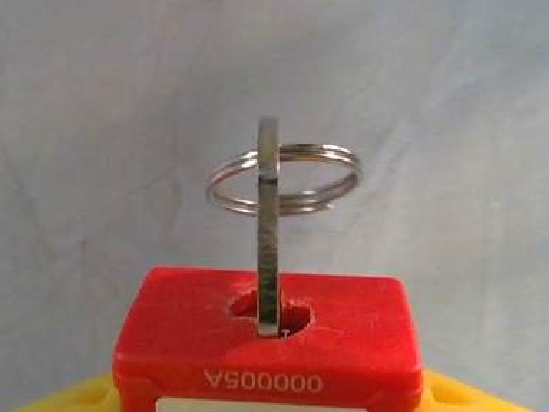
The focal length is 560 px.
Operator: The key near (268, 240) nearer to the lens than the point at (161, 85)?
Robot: Yes.
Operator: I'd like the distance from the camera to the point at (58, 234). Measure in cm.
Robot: It's 28.0 cm away.
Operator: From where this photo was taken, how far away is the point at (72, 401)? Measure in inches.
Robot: Depth: 3.1 in.
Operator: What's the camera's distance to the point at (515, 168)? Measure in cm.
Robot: I'd estimate 23.8 cm.
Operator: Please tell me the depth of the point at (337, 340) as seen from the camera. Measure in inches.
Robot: About 2.8 in from the camera.
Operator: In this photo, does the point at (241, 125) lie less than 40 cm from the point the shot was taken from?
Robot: Yes.
